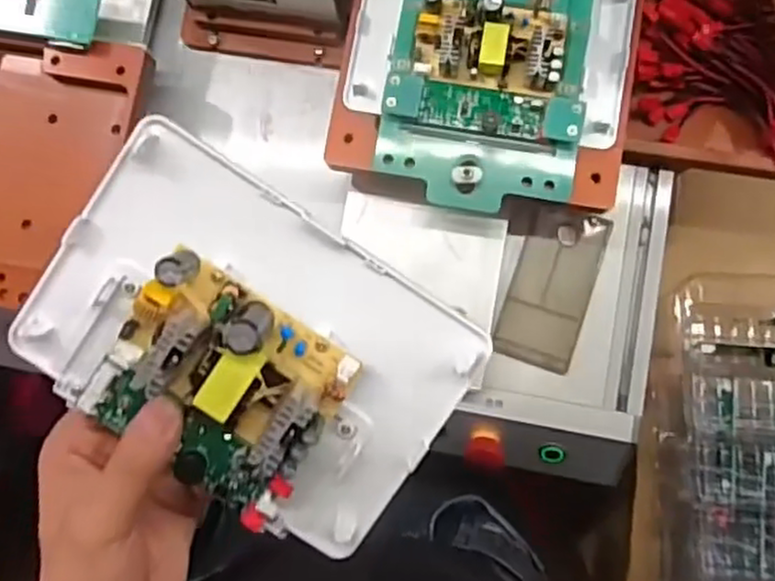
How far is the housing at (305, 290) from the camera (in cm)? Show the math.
Edge pixels: (66, 229), (418, 466)
Actual size: about 18.9 cm
Size in pixels = sqrt((418 - 66)^2 + (466 - 229)^2) = 424 px
Focal length: about 700 px
Distance from the camera = focal length * actual size / size in pixels = 700 * 18.9 / 424 = 31.2 cm
